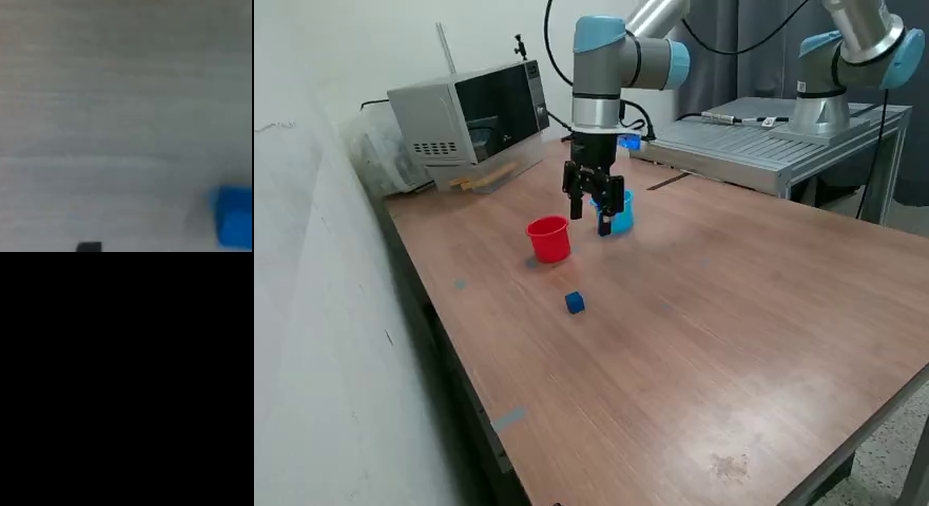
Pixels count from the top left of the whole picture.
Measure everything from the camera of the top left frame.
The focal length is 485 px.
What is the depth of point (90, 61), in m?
0.260
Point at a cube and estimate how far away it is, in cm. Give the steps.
Pixel: (242, 215)
Opposite edges: (237, 247), (242, 186)
Apparent span = sqrt((242 - 237)^2 + (247 - 186)^2) = 61 px
Real span: about 3.5 cm
Distance = focal length * real span / apparent span = 485 * 3.5 / 61 = 27.8 cm
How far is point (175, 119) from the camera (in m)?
0.272
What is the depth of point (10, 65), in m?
0.262
